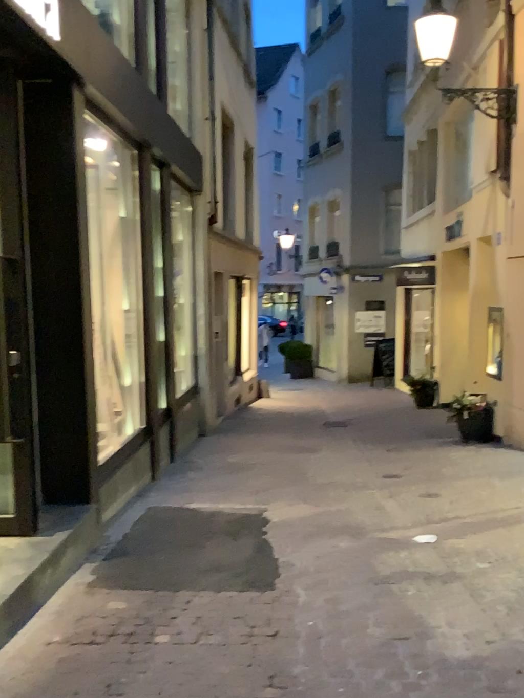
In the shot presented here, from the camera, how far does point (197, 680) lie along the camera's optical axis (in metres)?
3.04

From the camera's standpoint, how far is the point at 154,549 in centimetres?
484

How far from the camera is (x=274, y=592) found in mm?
4130

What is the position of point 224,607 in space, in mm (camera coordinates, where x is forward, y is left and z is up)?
(3877, 184, -1255)

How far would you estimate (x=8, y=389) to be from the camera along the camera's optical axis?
178 inches

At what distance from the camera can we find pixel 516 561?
4627 mm

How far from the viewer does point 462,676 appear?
10.2 feet

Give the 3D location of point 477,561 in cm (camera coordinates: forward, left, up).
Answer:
(464, -125, -123)

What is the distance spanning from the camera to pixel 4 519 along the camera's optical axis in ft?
15.3

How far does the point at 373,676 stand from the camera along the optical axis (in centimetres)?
310

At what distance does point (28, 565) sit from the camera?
408 centimetres
